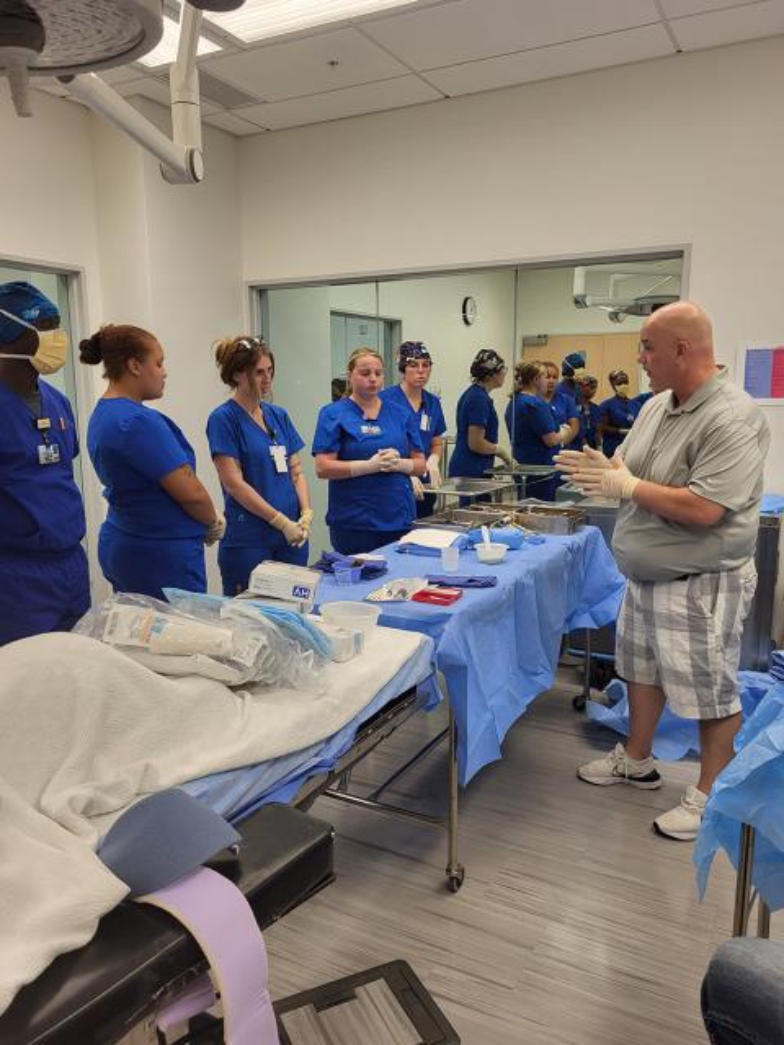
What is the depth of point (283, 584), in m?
1.77
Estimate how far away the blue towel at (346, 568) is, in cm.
223.0
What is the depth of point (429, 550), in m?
2.52
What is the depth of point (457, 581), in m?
2.06
